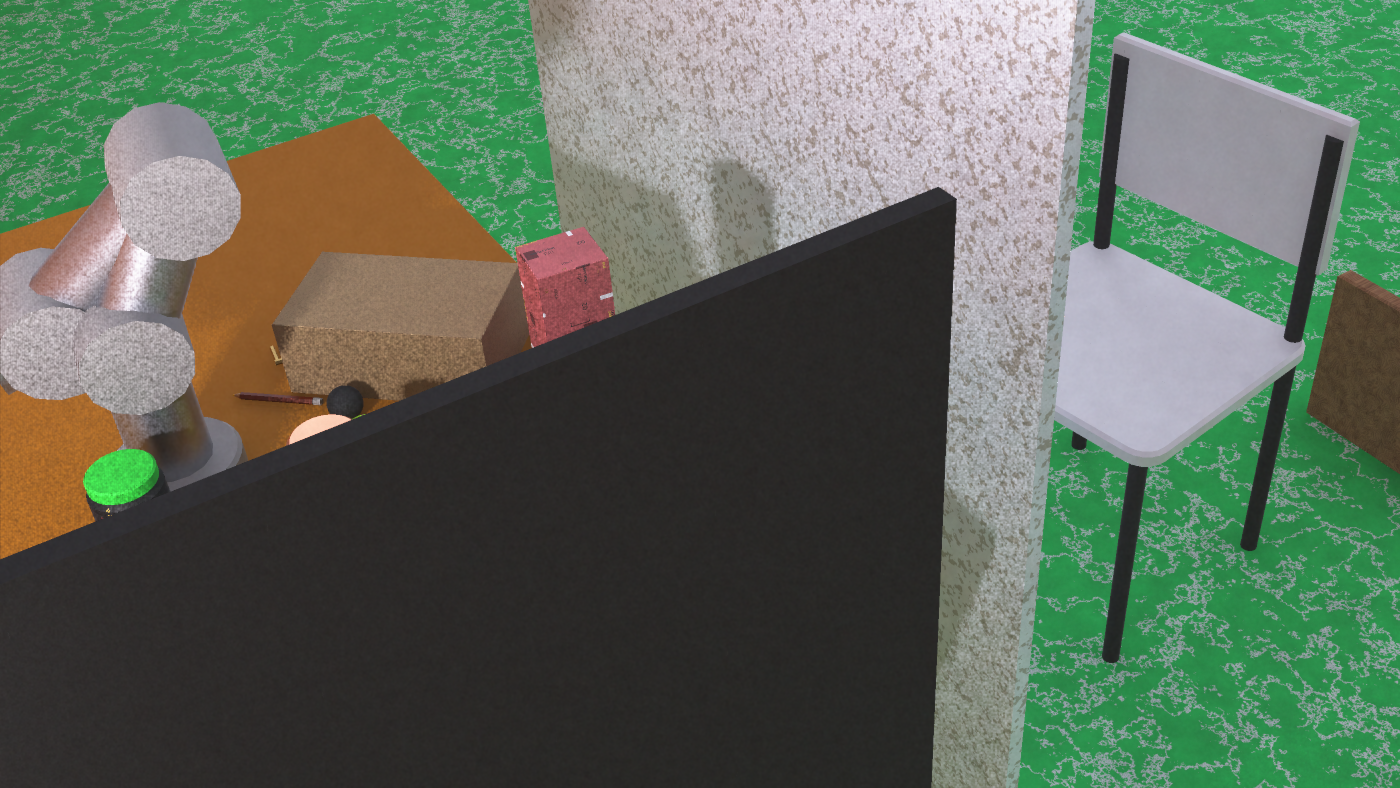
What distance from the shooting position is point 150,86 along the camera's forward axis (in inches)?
175.78

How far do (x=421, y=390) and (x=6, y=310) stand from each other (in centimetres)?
43.2

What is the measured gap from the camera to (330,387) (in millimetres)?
1750

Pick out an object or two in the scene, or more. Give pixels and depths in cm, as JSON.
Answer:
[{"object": "ball", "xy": [345, 401], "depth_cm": 169.4}, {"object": "pencil", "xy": [280, 398], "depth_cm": 174.9}]

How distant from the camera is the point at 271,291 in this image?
6.338 feet

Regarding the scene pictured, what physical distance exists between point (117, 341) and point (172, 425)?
0.421 feet

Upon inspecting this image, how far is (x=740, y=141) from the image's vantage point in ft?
6.222

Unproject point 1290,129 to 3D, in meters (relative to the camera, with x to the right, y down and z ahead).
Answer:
(0.872, -0.391, 2.297)

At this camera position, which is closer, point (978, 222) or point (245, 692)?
point (245, 692)

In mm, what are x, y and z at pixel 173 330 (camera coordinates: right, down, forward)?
(-504, -61, 1489)

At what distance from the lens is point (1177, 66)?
240.7cm

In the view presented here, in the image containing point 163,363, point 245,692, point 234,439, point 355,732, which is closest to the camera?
point 245,692

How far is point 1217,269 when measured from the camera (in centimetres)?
341.5

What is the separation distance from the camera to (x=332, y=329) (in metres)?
1.694

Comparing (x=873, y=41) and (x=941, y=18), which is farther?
(x=873, y=41)

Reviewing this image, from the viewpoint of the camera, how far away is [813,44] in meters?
1.663

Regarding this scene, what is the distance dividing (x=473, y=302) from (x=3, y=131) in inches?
124.11

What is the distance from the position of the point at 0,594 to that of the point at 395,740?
0.304 m
